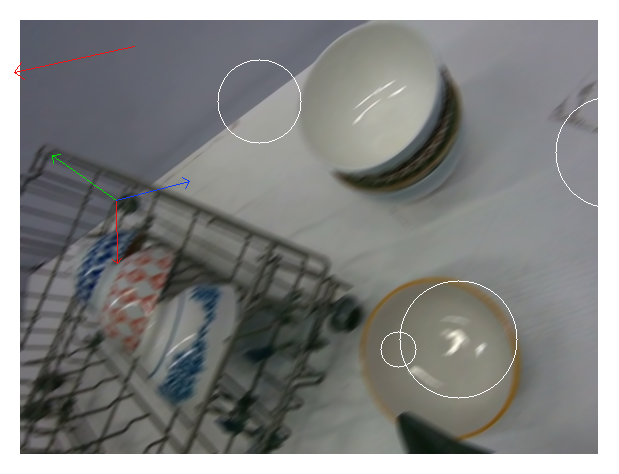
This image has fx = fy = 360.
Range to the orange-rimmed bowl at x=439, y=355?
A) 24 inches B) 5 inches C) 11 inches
C
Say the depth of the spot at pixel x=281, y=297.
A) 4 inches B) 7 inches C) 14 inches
C
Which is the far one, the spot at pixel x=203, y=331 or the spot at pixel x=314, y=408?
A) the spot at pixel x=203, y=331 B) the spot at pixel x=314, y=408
B
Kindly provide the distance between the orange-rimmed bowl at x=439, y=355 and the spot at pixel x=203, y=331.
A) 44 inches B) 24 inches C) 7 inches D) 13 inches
C
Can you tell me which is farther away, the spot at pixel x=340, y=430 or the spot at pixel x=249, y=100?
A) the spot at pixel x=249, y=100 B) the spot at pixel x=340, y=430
A
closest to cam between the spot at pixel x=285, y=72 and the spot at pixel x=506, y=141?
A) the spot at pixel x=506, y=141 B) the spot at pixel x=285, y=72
A
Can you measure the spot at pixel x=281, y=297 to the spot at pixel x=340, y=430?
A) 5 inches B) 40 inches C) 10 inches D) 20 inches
A
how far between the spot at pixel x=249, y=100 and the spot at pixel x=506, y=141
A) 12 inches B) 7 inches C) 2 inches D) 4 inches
A
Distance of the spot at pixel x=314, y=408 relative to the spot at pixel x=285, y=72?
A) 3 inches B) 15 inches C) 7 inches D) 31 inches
B
